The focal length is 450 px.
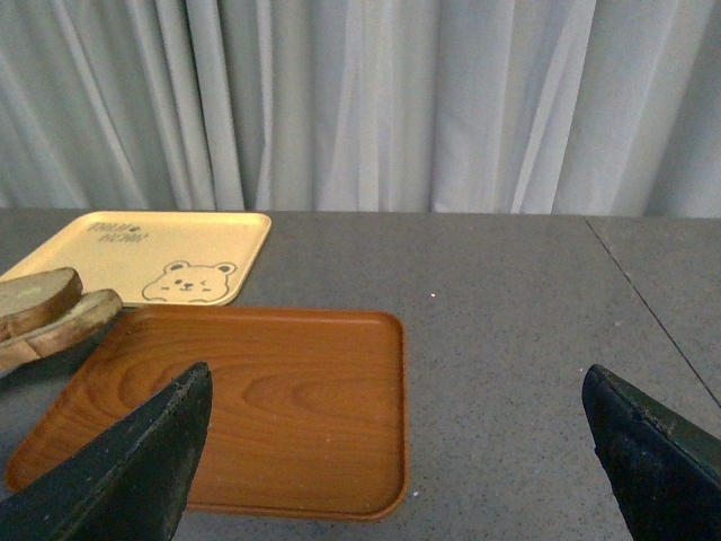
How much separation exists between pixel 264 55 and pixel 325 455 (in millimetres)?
501

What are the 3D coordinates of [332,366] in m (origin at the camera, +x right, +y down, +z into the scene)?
(-0.027, 0.088, 0.434)

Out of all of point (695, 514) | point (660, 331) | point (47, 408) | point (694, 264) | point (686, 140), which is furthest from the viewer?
point (686, 140)

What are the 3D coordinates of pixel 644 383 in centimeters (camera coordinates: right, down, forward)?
(26.5, 10.1, 41.5)

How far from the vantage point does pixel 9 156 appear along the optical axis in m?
0.717

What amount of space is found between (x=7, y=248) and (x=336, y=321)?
523 mm

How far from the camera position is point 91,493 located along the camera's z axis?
0.062 m

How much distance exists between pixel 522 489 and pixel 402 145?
0.494 meters

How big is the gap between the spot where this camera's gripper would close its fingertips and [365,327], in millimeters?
384

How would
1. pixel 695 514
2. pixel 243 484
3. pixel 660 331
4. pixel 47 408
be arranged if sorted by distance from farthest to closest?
pixel 660 331
pixel 47 408
pixel 243 484
pixel 695 514

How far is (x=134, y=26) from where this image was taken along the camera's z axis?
0.578 metres

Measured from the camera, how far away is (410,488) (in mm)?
330

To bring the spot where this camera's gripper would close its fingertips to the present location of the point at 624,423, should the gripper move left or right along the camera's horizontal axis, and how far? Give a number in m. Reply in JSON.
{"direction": "right", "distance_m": 0.042}

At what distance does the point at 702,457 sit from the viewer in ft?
0.229

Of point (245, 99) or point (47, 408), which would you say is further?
point (245, 99)

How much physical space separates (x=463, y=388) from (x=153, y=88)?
570 millimetres

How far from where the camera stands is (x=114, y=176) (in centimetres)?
72.6

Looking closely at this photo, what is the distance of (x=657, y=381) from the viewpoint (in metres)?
0.416

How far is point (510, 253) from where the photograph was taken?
0.610m

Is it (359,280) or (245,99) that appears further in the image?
(245,99)

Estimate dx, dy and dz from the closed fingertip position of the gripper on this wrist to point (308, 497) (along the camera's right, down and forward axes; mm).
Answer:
(-46, 139, 225)

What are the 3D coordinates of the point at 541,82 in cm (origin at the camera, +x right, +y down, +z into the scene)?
(23.0, -24.6, 56.7)

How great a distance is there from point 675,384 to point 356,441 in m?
0.302

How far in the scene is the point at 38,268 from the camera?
0.594 meters

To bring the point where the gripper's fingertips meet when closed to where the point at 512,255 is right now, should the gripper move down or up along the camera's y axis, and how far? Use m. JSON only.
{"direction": "up", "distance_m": 0.050}

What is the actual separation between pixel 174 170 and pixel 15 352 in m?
0.404

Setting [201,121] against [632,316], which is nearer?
[632,316]
